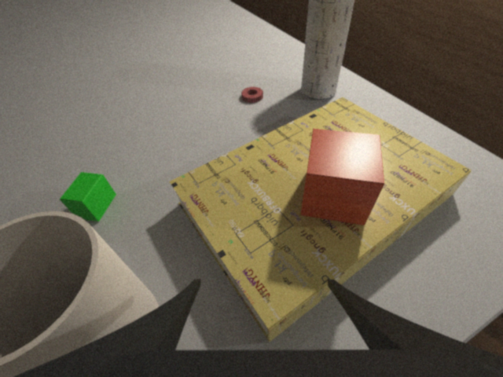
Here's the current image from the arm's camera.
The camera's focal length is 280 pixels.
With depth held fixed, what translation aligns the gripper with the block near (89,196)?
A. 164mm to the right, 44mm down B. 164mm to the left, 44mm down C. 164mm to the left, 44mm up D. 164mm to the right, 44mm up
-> C. 164mm to the left, 44mm up
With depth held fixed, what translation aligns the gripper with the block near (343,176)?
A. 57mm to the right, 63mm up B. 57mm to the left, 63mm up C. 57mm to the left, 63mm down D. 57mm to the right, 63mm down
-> A. 57mm to the right, 63mm up
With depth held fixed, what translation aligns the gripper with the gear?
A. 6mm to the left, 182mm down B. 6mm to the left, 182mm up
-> B. 6mm to the left, 182mm up
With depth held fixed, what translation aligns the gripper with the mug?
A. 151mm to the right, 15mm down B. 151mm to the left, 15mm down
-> B. 151mm to the left, 15mm down
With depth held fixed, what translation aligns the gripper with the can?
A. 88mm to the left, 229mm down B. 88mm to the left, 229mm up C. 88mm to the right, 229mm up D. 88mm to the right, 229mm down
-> C. 88mm to the right, 229mm up
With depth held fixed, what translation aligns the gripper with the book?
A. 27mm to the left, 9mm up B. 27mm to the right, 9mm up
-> B. 27mm to the right, 9mm up
